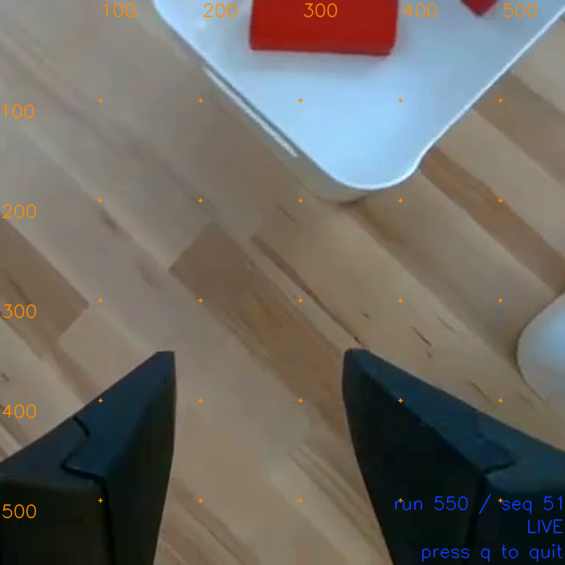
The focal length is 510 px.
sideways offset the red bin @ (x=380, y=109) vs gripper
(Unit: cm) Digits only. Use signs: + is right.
+7.9
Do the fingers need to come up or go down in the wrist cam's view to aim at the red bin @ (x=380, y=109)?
up
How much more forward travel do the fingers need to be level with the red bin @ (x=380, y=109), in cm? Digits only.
19.8
